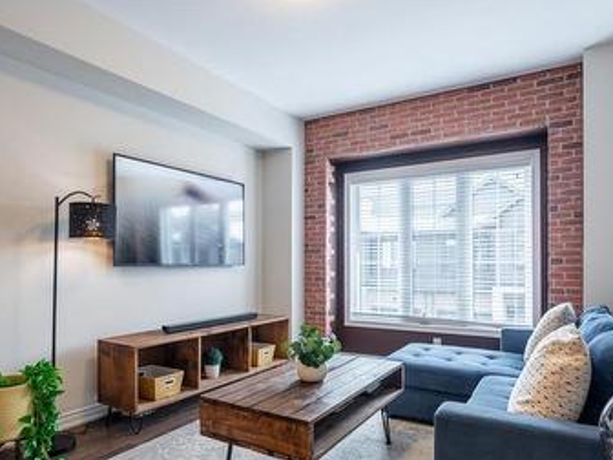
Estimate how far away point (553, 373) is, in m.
1.473
